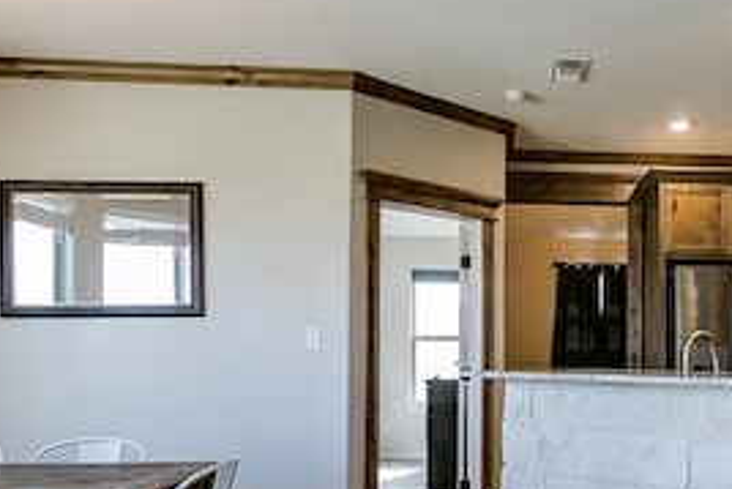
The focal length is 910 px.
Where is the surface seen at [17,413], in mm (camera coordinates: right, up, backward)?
(-1751, -902, -5179)

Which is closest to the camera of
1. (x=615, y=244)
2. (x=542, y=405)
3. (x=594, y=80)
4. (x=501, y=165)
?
(x=542, y=405)

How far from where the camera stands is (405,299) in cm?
958

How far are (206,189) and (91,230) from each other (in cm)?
62

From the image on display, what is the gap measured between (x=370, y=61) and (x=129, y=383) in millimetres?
2112

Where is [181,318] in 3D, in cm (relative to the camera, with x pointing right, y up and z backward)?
(-93, -41, -513)

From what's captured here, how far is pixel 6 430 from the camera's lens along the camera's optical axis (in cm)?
518

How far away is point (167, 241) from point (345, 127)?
1115 millimetres

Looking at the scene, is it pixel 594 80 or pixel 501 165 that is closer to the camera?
pixel 594 80

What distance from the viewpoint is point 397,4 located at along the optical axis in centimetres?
413

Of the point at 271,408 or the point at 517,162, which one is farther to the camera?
the point at 517,162

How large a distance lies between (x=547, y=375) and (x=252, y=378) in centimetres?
177

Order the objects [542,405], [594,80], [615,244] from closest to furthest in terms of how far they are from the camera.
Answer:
[542,405]
[594,80]
[615,244]

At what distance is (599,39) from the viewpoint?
4.33 metres

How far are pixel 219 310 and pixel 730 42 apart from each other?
9.75 ft

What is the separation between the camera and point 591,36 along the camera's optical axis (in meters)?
4.31

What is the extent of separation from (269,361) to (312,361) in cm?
23

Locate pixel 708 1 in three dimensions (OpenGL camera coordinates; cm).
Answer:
(146, 105, -377)

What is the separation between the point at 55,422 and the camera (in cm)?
515

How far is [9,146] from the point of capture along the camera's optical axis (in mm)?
5326

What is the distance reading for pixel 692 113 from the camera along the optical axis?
5.49 metres

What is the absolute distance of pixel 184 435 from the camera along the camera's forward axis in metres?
5.07
